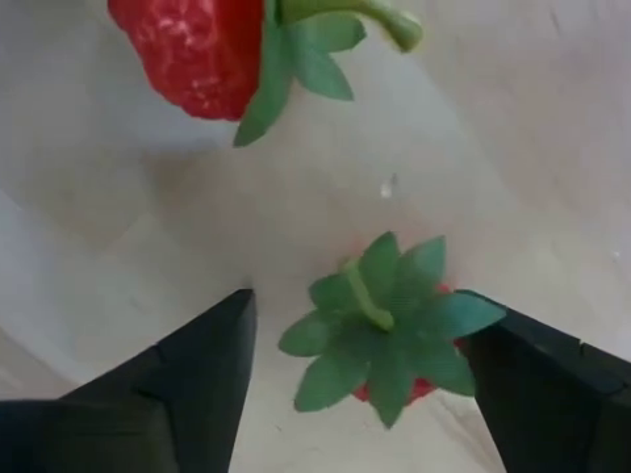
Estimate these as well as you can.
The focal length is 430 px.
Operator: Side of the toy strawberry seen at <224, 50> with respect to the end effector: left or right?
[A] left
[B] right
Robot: A
